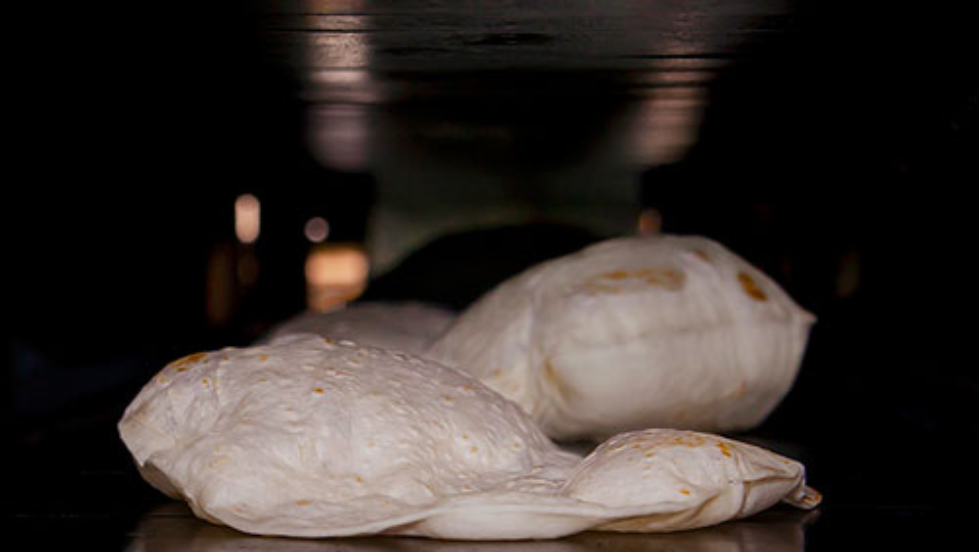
Query: Need the flour tortilla @ (414, 453)'s length. Give it in mm.
Result: Approx. 195 mm
Query: Where along the depth axis is the flour tortilla @ (414, 453), counting from the camera? Give it in mm.
Result: Approx. 488 mm
